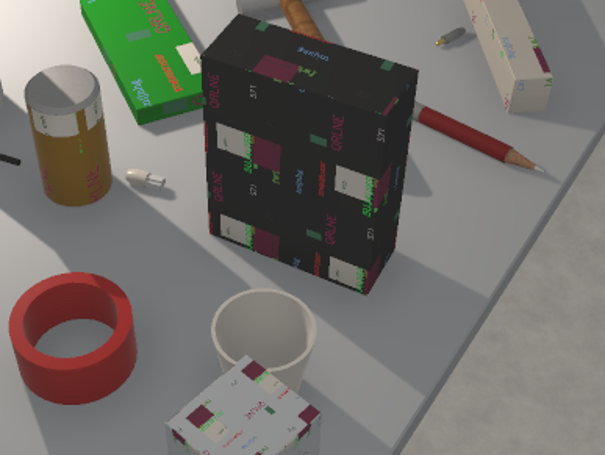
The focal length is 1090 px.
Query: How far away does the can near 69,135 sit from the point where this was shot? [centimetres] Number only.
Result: 93.9
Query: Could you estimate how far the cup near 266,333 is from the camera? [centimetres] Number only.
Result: 87.7
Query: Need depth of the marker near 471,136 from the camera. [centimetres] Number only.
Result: 106.7
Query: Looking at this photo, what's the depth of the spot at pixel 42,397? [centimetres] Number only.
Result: 86.3
